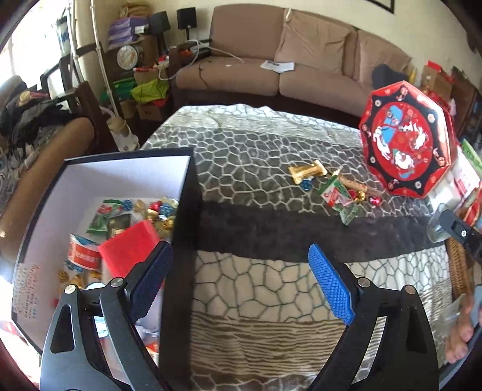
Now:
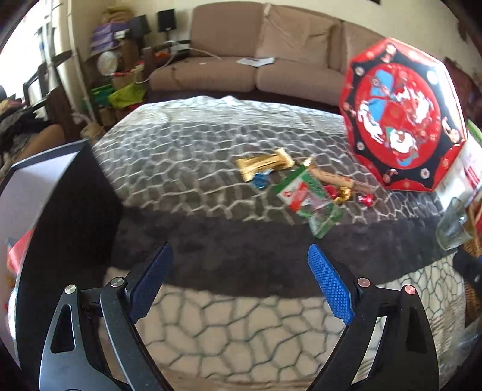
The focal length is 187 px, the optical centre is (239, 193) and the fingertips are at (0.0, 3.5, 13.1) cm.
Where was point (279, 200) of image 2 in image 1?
[321, 199]
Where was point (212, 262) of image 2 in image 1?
[282, 240]
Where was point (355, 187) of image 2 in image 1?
[368, 191]
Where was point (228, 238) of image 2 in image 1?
[290, 224]
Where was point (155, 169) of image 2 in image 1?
[222, 171]
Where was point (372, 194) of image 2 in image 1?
[379, 197]
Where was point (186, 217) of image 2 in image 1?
[258, 209]
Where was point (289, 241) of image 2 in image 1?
[329, 227]
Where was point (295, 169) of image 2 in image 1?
[328, 177]
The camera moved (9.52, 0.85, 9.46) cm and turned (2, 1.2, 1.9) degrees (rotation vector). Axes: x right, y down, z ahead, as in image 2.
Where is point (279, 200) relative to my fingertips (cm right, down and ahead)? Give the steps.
Match in image 1: (321, 199)
Lens distortion: too large to triangulate
Estimated depth ≈ 25.0 cm
Right of the camera ≈ 5.5 cm
Down from the camera ≈ 0.9 cm
From the fingertips = (right, down, depth) - fingertips = (5.5, 0.9, 25.0) - (0.0, 3.5, 13.1) = (5.5, -2.6, 11.9) cm
Would the fingertips close on that exact spot? no
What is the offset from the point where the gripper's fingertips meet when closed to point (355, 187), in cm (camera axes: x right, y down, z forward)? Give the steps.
Match in image 1: (368, 191)
Lens distortion: too large to triangulate
Estimated depth ≈ 24.9 cm
Right of the camera ≈ 17.9 cm
Down from the camera ≈ -1.0 cm
From the fingertips = (right, down, depth) - fingertips = (17.9, -1.0, 24.9) - (0.0, 3.5, 13.1) = (17.9, -4.5, 11.8) cm
Would the fingertips close on that exact spot? no
